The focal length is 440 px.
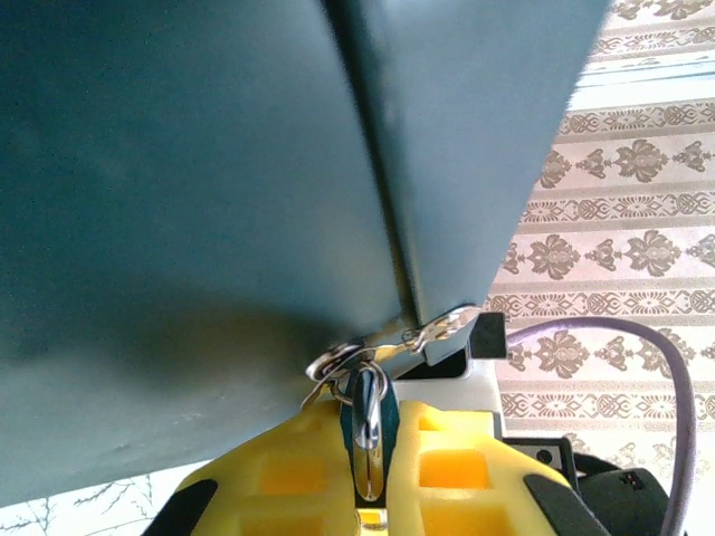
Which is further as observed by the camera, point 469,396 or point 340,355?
point 469,396

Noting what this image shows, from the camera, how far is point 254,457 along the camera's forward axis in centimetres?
7.0

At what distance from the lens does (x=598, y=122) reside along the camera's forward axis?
66.7 cm

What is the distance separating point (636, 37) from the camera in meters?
0.579

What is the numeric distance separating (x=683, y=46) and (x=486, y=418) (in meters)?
0.714

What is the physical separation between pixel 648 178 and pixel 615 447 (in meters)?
0.390

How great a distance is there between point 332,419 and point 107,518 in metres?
0.124

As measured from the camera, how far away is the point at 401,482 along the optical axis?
0.063m

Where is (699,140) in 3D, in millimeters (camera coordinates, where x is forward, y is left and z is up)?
(637, -501, 190)

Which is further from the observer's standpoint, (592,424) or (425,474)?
(592,424)

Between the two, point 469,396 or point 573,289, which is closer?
point 469,396

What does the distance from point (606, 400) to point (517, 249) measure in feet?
0.793

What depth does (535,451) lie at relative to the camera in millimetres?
180

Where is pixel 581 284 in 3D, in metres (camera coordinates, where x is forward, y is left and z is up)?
(0.630, -0.320, -0.023)

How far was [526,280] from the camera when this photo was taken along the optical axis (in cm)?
64.3

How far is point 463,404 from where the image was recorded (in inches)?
7.82

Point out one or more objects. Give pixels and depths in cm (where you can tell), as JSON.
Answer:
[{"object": "blue tin", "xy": [201, 223]}, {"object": "key", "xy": [366, 452], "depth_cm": 7.2}]

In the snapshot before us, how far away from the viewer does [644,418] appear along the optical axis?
585 millimetres
